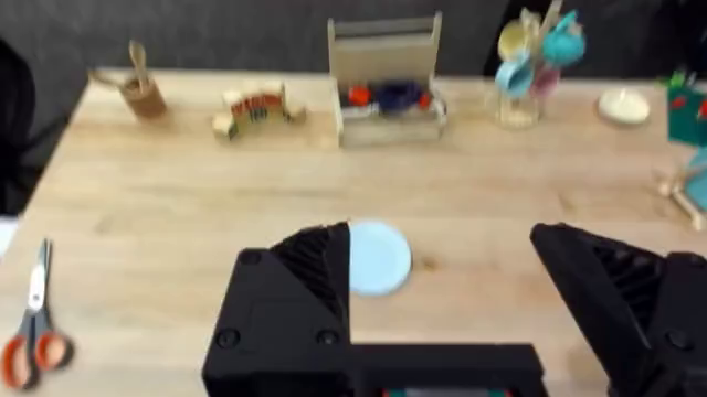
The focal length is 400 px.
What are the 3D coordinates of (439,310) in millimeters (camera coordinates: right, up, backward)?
(120, -146, -545)

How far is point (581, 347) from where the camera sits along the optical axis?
522 mm

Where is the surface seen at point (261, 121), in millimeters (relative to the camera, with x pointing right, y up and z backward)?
(-160, 145, -723)

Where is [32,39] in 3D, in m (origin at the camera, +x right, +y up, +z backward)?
(-1.546, 0.796, -1.957)

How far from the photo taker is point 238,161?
67.4 cm

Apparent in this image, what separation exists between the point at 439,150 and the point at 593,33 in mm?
1779

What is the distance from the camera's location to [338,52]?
2.176 feet

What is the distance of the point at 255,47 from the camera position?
203.6 cm

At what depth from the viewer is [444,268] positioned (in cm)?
57.7

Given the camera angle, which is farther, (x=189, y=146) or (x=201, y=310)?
(x=189, y=146)

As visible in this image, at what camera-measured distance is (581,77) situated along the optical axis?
2.119m

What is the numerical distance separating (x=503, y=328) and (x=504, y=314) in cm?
1.8

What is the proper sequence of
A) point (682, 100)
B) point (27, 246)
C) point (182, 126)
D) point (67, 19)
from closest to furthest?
point (27, 246), point (182, 126), point (682, 100), point (67, 19)

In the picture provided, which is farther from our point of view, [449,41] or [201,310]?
[449,41]

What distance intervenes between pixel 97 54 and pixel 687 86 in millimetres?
2356

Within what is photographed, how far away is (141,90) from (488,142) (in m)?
0.603

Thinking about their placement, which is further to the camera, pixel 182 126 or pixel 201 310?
pixel 182 126

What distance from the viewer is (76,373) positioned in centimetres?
49.7

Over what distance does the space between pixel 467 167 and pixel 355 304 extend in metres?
0.303

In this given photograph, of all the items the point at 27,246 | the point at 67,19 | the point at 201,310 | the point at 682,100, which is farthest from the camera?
the point at 67,19

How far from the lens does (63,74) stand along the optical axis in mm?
2073

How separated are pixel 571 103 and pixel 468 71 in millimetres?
1405

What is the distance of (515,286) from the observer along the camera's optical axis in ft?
1.853
